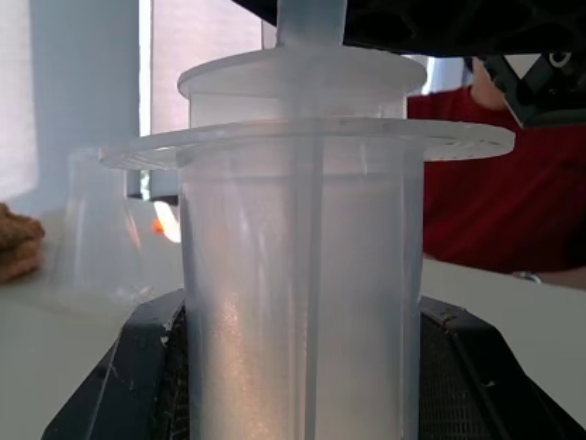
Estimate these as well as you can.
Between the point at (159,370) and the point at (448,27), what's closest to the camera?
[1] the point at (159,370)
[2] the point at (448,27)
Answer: 1
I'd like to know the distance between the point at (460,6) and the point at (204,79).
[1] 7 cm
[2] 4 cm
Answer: 2
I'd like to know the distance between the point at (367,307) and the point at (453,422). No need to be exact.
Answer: 2 cm
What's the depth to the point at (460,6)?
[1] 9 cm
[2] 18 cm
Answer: 1
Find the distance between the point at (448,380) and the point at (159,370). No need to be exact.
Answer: 4 cm
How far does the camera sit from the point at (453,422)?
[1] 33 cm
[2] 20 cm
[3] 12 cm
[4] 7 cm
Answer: 4
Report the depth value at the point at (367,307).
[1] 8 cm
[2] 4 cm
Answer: 1
